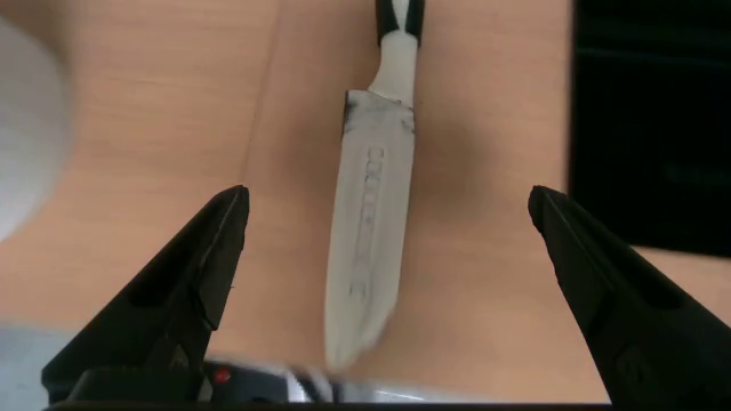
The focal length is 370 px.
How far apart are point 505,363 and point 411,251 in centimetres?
7.8

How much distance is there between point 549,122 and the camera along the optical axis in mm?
224

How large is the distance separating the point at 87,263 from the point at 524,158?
10.54 inches

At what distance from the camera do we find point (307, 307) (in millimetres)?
208

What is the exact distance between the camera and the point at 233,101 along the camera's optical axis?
0.237m

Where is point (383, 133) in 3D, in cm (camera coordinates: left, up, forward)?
(-1.2, 4.1, 21.4)

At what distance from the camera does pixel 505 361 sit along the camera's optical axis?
0.653 ft

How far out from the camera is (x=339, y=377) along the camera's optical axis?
7.88 inches

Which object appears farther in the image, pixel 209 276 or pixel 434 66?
pixel 434 66

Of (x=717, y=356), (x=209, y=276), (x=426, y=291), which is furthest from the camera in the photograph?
(x=426, y=291)

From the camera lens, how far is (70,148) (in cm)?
23.4

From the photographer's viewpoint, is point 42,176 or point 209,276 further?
point 42,176

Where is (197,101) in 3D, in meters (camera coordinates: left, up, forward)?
(0.107, 0.067, 0.238)

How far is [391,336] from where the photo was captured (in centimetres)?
20.3

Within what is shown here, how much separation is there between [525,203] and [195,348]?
0.189 m

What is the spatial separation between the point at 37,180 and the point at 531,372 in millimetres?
309

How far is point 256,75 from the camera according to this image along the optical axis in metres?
0.240

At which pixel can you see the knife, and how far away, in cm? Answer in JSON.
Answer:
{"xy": [370, 214], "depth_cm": 20.4}
